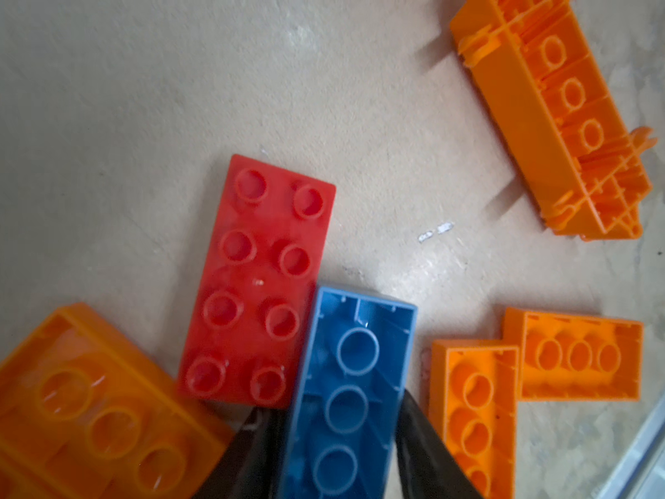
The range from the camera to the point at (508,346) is 10.5 centimetres.
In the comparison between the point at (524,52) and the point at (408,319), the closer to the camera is the point at (408,319).
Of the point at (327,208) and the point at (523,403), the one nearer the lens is the point at (327,208).
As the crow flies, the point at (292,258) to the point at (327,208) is 1.7 centimetres.
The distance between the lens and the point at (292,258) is 8.2 centimetres.
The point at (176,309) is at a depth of 9.3 centimetres.
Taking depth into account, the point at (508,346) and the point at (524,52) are 10.4 centimetres apart.
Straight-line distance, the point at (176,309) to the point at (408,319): 7.4 centimetres.
